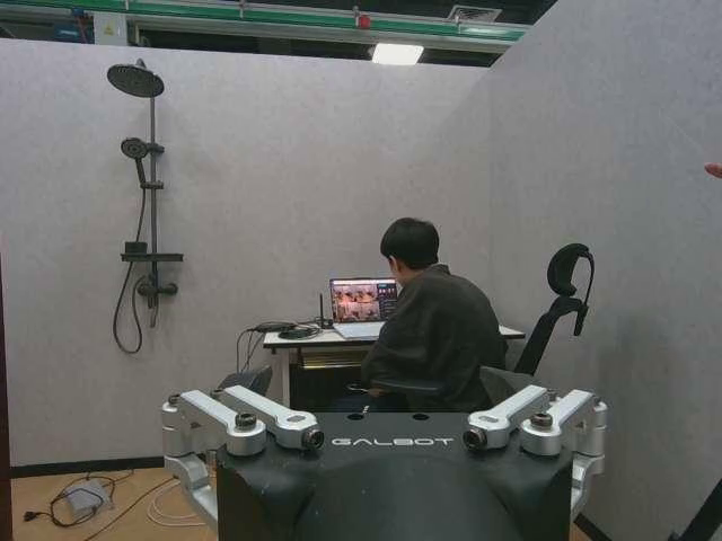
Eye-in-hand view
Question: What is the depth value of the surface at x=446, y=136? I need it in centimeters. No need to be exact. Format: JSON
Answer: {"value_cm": 246}

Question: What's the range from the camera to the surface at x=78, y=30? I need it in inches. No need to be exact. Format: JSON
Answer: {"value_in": 145}

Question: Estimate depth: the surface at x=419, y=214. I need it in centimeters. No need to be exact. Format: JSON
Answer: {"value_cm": 243}

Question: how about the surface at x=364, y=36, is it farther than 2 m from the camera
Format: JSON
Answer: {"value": true}

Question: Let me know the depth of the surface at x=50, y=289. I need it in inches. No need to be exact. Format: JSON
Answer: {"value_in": 86}

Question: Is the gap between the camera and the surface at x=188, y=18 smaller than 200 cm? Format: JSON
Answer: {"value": false}

